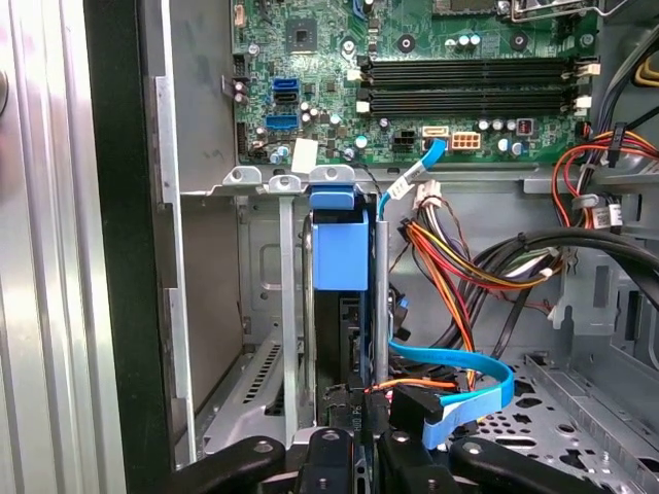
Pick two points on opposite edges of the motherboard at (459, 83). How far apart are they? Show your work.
Real size ≈ 24.2 cm
Opposite edges: (233, 83), (590, 83)
Apparent size = 590 − 233 = 357 px
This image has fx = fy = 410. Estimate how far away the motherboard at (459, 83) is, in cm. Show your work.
Depth = focal length × real size ÷ apparent size = 410 × 24.2 ÷ 357 = 27.8 cm
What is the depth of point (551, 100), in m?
0.275
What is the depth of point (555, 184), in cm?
27.3
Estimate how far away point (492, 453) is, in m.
0.104
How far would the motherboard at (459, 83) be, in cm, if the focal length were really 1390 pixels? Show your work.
Depth = focal length × real size ÷ apparent size = 1390 × 24.2 ÷ 357 = 94.2 cm
